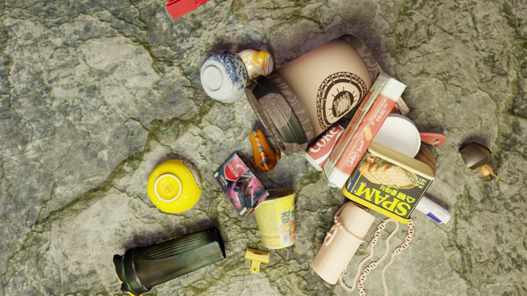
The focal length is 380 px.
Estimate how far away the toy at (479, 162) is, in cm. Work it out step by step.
Edge pixels: (476, 142), (499, 183)
True span ≈ 9.6 cm
Span in pixels = √((499 − 476)² + (183 − 142)²) = 47 px
Distance = focal length × true span / span in pixels = 380 × 9.6 / 47 = 77.6 cm
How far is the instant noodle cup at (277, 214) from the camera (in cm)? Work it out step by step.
Edge pixels: (274, 188), (274, 249)
True span ≈ 12.5 cm
Span in pixels = 249 − 188 = 61 px
Distance = focal length × true span / span in pixels = 380 × 12.5 / 61 = 77.9 cm
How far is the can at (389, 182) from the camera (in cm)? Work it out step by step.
Edge pixels: (422, 144), (380, 213)
True span ≈ 15.5 cm
Span in pixels = √((422 − 380)² + (213 − 144)²) = 81 px
Distance = focal length × true span / span in pixels = 380 × 15.5 / 81 = 72.7 cm
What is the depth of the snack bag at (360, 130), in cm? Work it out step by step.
Edge pixels: (394, 78), (329, 184)
True span ≈ 23.4 cm
Span in pixels = √((394 − 329)² + (184 − 78)²) = 124 px
Distance = focal length × true span / span in pixels = 380 × 23.4 / 124 = 71.7 cm
